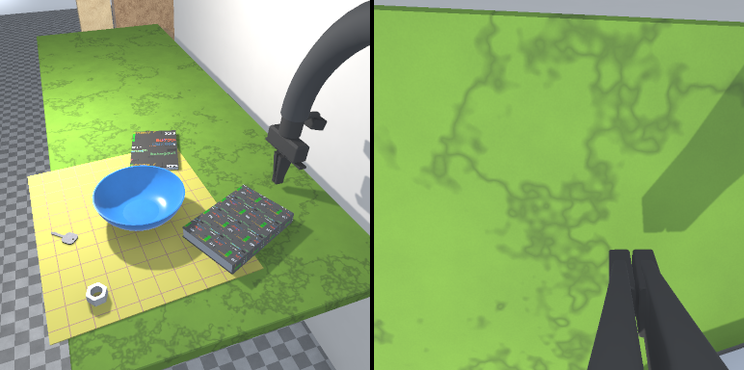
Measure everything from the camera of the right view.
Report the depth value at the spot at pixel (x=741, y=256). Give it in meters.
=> 0.141 m
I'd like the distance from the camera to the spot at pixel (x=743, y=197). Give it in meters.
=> 0.132 m
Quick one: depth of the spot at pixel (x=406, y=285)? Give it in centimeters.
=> 16.7 cm
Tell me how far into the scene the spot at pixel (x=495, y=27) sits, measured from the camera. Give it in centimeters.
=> 12.5 cm
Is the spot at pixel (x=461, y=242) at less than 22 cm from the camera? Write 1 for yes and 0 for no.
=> 1
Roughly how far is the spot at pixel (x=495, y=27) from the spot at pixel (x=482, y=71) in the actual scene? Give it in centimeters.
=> 1.7 cm
